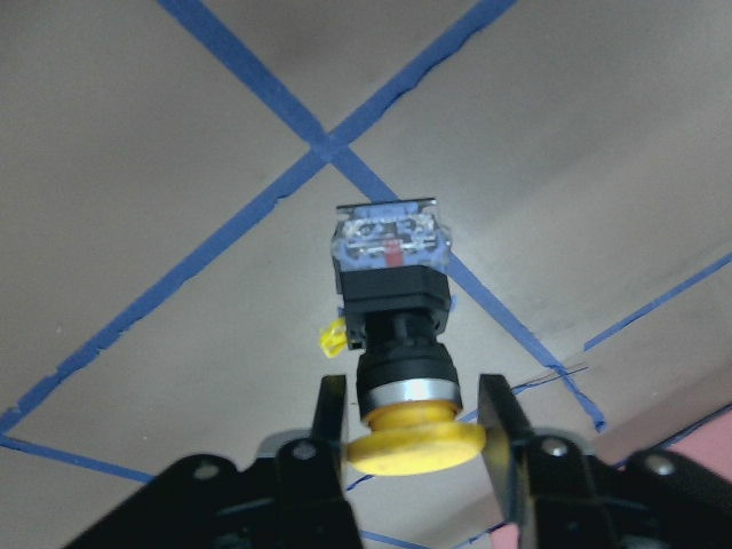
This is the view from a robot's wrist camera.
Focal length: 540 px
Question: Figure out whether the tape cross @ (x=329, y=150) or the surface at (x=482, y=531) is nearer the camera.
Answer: The tape cross @ (x=329, y=150).

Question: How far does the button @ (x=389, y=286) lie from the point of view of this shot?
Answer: About 15.3 cm.

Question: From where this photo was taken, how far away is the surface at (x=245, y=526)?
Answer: I'd say 10.1 cm.

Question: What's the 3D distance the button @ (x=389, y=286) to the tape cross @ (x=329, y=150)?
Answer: About 8.6 cm apart.

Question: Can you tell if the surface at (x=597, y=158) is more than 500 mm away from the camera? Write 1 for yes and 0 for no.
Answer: 0

